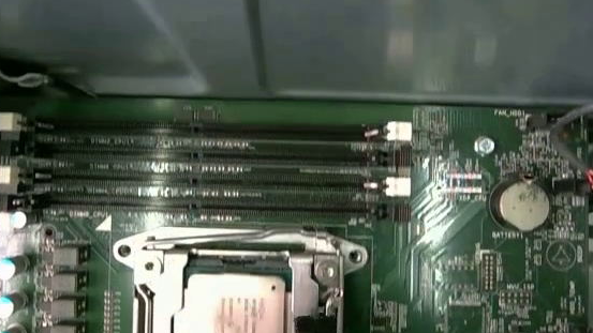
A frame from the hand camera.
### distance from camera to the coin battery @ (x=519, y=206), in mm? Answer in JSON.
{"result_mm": 167}

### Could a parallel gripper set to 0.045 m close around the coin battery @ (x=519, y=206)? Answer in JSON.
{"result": true}

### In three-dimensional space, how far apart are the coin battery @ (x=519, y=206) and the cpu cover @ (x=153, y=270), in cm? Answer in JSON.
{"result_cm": 14.7}

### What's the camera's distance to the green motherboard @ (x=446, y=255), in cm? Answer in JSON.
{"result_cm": 17.2}

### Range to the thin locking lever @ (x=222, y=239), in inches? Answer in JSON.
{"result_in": 6.7}

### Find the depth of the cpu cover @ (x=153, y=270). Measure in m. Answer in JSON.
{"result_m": 0.167}

